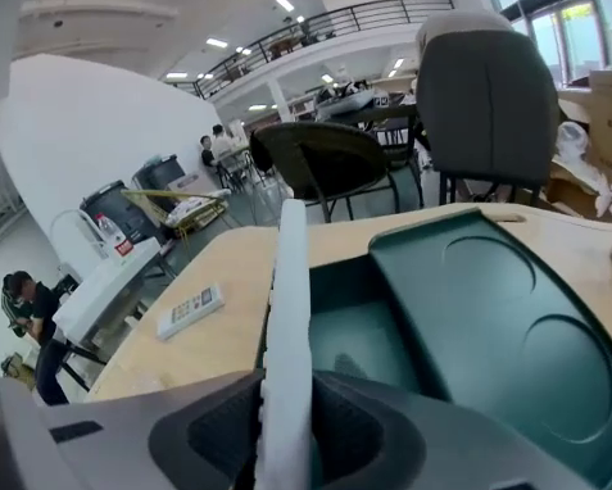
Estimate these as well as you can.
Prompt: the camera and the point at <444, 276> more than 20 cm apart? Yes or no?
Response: no

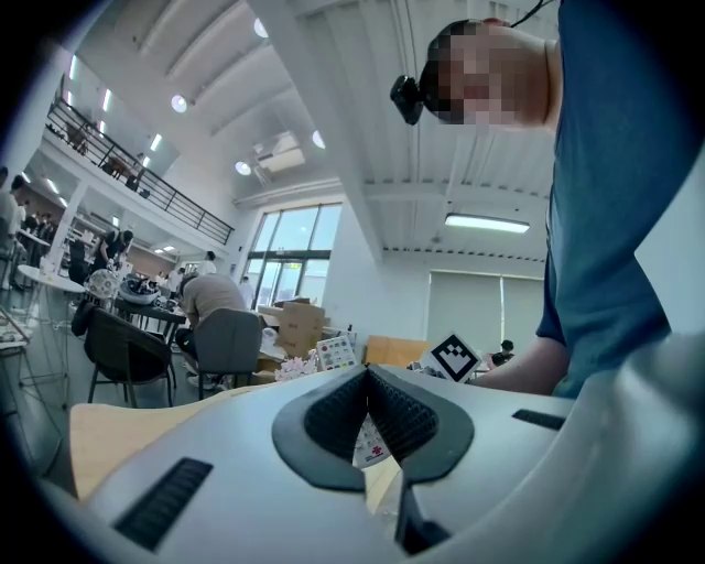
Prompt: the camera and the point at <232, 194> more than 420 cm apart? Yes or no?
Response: yes

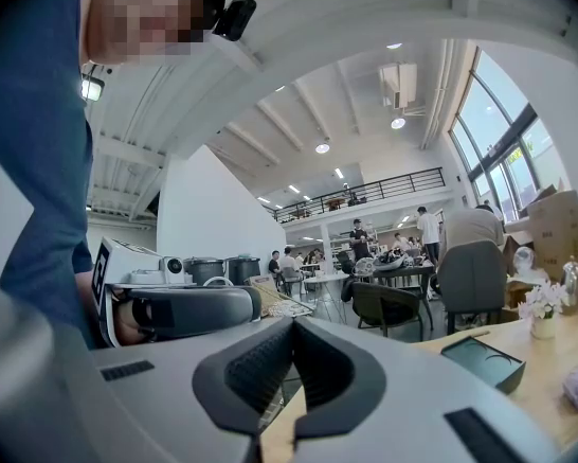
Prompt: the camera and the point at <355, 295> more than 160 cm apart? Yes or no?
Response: no

